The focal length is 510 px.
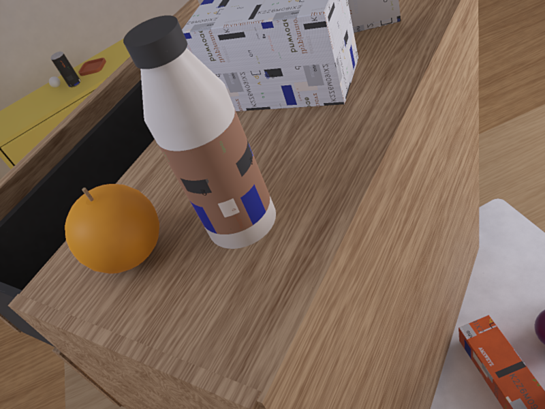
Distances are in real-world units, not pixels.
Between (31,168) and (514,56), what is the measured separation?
2643 mm

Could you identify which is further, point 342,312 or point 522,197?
point 522,197

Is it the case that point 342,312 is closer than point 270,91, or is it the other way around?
point 342,312

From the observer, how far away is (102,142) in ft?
1.970

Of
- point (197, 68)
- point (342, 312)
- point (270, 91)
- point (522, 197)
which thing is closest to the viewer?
point (197, 68)

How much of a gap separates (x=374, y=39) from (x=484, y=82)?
7.582 ft

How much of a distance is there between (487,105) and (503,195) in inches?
66.55

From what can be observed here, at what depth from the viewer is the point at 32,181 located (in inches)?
21.27

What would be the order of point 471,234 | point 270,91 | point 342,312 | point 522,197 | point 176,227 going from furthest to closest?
point 522,197 → point 471,234 → point 270,91 → point 176,227 → point 342,312

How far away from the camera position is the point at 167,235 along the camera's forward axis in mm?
374

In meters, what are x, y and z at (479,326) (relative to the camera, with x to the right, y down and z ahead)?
(0.284, 0.167, 0.705)

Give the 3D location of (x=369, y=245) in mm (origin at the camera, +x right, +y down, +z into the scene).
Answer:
(70, 30, 372)

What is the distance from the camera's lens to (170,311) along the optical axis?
0.324 m

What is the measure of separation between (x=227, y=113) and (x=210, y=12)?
177 millimetres

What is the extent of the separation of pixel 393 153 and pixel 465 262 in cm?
42.5

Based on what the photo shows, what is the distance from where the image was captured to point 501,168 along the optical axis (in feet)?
3.096

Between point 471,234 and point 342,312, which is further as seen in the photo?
point 471,234

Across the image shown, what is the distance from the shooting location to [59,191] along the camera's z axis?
561mm

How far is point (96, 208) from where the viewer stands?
1.073ft

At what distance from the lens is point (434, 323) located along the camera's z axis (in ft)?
2.029

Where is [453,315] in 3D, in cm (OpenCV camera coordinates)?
(25.5, 15.6, 72.6)

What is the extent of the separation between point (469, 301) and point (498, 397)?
0.504ft

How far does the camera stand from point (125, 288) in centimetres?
35.0
